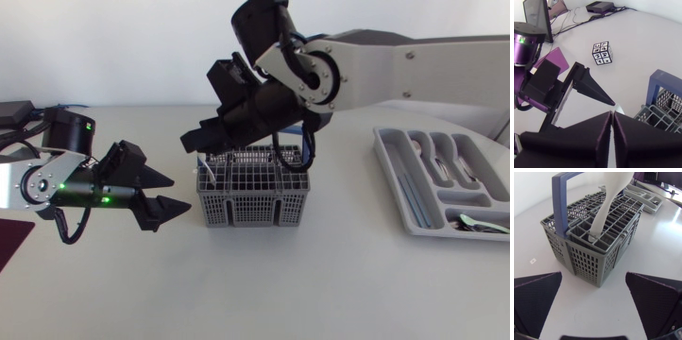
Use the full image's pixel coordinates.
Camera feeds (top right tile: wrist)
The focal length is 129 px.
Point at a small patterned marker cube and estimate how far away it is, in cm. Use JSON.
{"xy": [602, 52], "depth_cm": 44.9}
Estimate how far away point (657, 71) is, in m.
0.15
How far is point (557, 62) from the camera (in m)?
0.58
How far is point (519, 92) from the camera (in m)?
0.17
